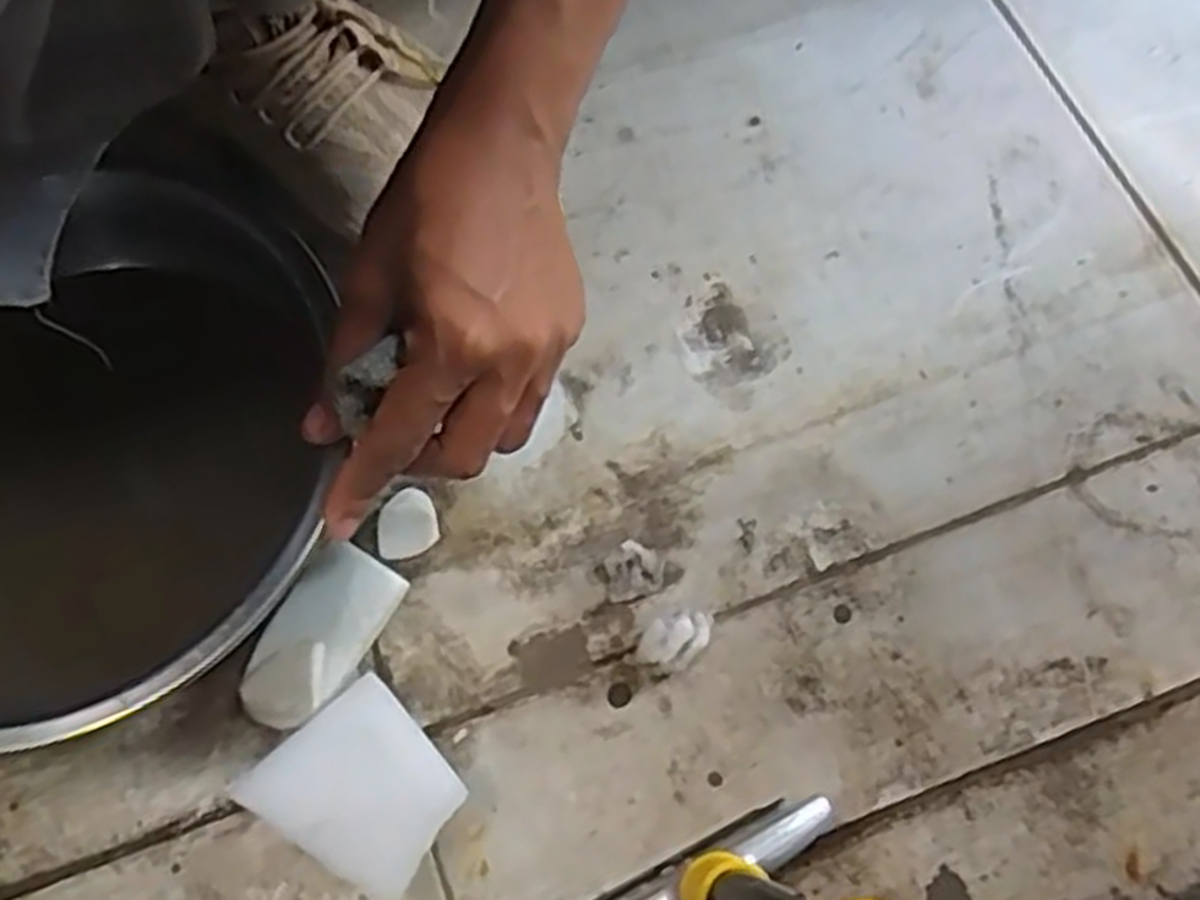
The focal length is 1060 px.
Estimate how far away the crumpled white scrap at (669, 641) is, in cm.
42.2
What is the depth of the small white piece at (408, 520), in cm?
44.5
